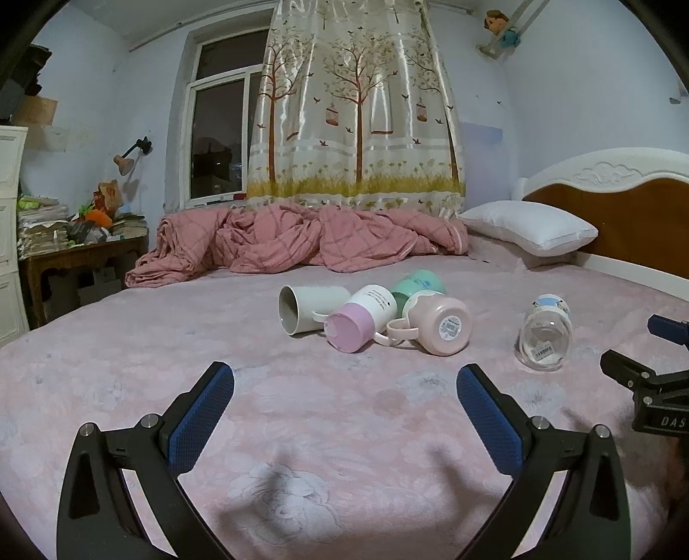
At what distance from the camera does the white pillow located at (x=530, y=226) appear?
Approximately 75.4 centimeters.

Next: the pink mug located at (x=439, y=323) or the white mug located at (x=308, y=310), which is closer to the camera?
That would be the pink mug.

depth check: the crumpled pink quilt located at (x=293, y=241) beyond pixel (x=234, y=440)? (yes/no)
yes

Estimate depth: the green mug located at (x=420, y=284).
Around 42.3 centimeters.

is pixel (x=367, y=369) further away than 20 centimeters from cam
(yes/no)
yes

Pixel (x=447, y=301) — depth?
Somewhere near 32.8 centimeters.

